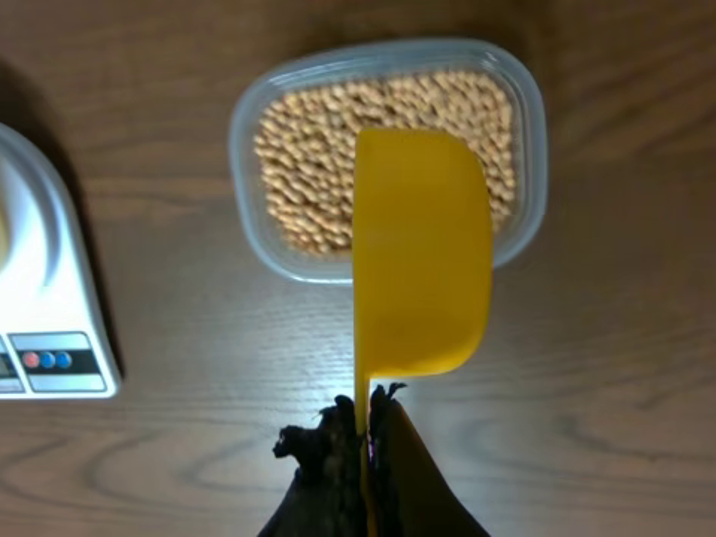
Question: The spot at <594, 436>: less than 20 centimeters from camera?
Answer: no

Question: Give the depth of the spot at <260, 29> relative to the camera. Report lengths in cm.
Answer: About 30.2 centimeters from the camera.

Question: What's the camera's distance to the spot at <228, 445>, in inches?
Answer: The depth is 15.5 inches.

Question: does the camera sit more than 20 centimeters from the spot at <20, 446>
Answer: yes

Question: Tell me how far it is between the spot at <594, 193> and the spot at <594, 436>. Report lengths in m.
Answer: 0.179 meters

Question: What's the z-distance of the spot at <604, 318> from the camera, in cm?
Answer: Roughly 33.1 centimeters.

